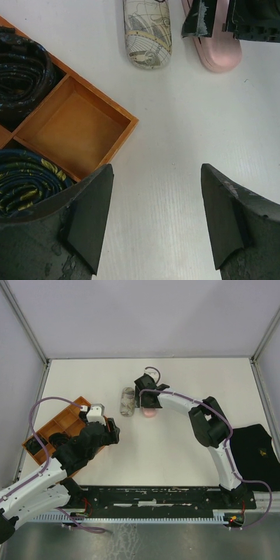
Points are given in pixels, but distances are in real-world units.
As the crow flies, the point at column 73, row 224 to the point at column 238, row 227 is 5.8 centimeters.
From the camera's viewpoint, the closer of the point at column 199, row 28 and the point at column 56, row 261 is the point at column 56, row 261.
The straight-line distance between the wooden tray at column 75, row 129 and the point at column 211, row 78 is 20.5 centimeters.
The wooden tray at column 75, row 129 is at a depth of 28.0 centimeters.
